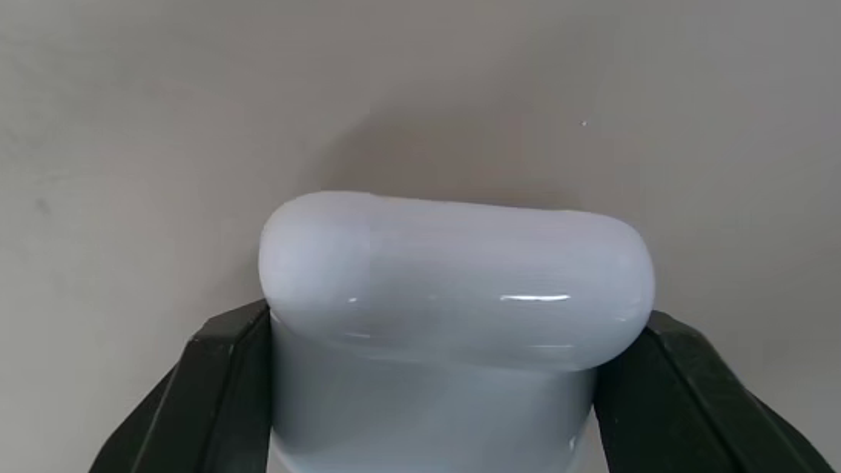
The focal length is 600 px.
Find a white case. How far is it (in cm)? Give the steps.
Location: (456, 347)
Edge pixels: (274, 337), (599, 366)
Size in pixels = sqrt((599 - 274)^2 + (366 - 337)^2) = 326 px
Physical size: about 4.6 cm
Distance = focal length * physical size / size in pixels = 600 * 4.6 / 326 = 8.5 cm
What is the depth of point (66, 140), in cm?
9.4
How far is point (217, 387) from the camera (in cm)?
7.0
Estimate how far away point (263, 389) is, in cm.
8.6
